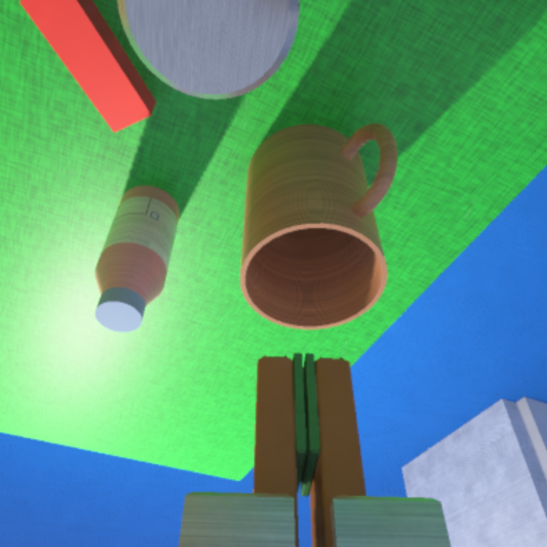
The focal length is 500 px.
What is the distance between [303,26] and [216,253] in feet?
0.640

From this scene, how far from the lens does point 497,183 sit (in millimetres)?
388

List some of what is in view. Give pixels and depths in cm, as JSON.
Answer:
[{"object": "mug", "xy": [314, 195], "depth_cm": 29.1}, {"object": "bottle", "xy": [136, 257], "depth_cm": 33.1}, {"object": "block", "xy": [89, 50], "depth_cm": 30.1}]

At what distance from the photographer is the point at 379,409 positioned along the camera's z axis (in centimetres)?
174.0

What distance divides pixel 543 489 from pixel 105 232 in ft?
5.145

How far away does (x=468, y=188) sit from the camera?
39.1 centimetres

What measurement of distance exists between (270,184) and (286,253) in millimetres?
78

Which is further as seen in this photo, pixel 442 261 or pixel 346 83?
pixel 442 261

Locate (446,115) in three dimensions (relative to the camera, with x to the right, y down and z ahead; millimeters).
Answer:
(120, -109, 351)

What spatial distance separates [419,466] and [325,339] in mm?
1674

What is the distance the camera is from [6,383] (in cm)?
57.3

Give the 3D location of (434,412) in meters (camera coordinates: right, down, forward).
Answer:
(0.571, 0.493, 1.751)

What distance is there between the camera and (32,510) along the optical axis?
7.814 feet

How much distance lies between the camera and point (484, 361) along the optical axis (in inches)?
60.90

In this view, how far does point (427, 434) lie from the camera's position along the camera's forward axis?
1.858 m

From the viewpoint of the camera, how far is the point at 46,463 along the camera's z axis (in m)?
2.036
